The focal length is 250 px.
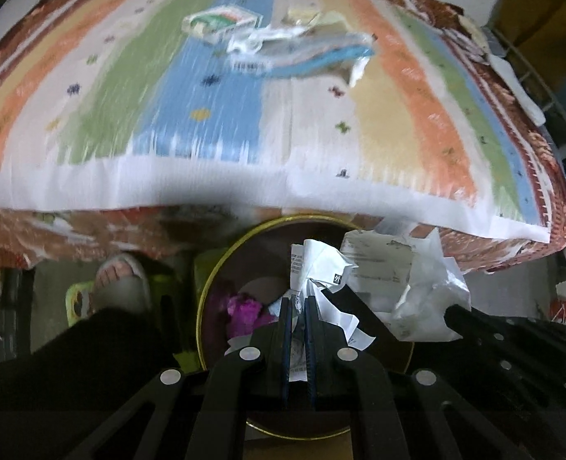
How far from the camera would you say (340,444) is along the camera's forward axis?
0.697 feet

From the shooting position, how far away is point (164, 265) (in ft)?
1.628

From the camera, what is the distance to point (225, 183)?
224 millimetres

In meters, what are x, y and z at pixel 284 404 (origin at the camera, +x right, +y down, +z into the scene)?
(0.000, 0.050, 0.060)

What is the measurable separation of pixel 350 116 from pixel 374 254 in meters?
0.184

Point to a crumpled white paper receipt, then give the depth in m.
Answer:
[322,273], 0.133 m

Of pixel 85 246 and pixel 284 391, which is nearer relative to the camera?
pixel 284 391

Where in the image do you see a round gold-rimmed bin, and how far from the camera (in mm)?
(206, 289), 221 mm

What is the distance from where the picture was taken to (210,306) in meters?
0.227

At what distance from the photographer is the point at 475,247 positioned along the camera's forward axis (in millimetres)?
359

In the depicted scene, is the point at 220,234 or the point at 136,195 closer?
the point at 136,195

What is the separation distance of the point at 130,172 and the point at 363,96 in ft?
0.912

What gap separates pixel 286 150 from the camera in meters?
0.228

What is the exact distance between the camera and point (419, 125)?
0.979 feet

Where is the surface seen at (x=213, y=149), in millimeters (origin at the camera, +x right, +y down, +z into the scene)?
(-62, -72, 211)

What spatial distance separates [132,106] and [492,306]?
1.570 meters

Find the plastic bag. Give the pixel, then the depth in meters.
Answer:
(425, 302), 0.157 meters

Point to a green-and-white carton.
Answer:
[219, 19]

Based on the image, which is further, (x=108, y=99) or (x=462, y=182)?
(x=462, y=182)

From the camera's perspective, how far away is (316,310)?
104mm

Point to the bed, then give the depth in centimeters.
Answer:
(277, 145), 22.6 centimeters

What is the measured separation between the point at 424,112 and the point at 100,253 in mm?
640
